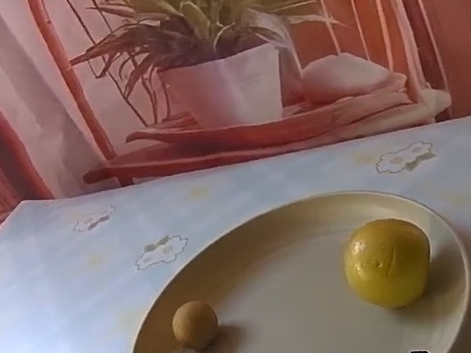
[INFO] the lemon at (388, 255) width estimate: 1.7 inches
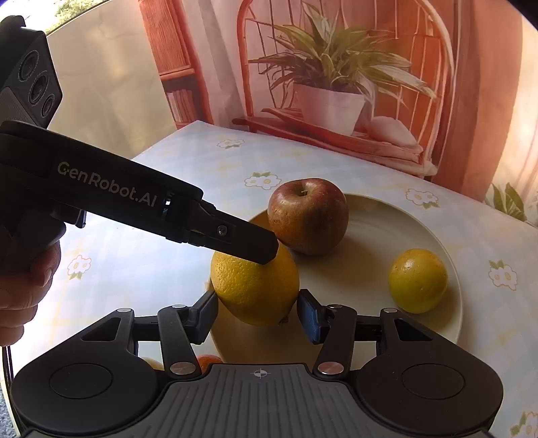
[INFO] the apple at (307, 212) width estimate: 2.5 inches
